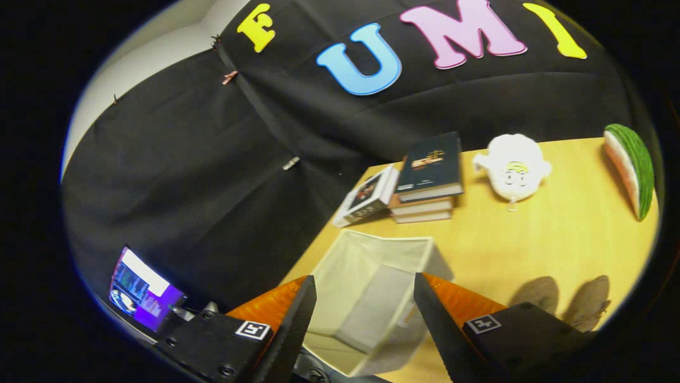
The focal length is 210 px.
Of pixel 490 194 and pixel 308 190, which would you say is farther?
pixel 308 190

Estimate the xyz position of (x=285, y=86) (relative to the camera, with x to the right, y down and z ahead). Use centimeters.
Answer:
(-29.5, -61.1, 91.3)

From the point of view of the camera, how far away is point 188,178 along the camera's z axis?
2.841ft

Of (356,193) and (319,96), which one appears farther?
(319,96)

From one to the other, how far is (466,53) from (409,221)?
2.162 ft

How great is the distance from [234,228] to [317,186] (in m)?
0.546

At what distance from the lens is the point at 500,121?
529 millimetres

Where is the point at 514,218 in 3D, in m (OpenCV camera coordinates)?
(0.386, 0.068, 0.337)

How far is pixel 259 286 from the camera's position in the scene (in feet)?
3.031

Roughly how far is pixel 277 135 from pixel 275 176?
29.1 centimetres

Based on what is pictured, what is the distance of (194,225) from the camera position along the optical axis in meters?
0.843

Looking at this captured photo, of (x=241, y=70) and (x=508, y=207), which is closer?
(x=508, y=207)

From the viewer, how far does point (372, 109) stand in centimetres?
79.2

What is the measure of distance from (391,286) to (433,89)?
721mm

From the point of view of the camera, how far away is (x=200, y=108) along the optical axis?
0.930 meters

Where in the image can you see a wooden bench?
(561, 236)

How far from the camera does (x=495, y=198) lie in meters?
0.415

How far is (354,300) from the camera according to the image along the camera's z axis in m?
0.413
